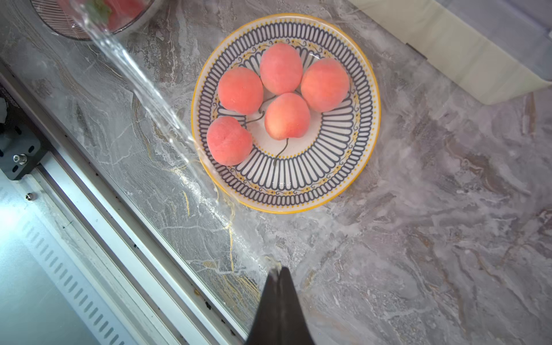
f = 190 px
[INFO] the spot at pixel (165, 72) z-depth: 26.7 cm
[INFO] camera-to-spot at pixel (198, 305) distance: 24.9 cm
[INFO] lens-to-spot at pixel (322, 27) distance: 21.3 cm
